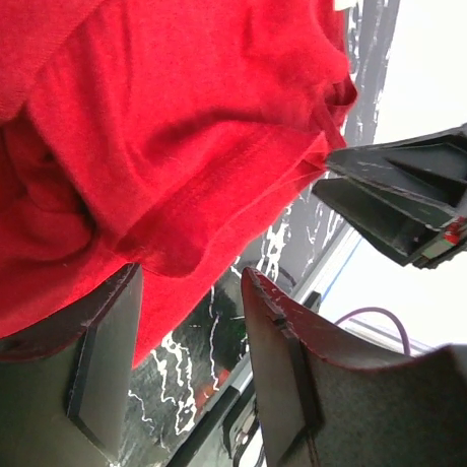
### Drag the small white tag @ column 349, row 0 horizontally toward the nearest side edge of the frame. Which of its sides is at the back, left or right?
left

### If you guide a person facing the camera toward the small white tag @ column 349, row 0 by clock directions, with 12 straight ahead, is it closer to 3 o'clock or 9 o'clock?
9 o'clock

### Going by the picture, should the red cloth @ column 71, row 129 be shifted left or right to make it less off-centre?
right

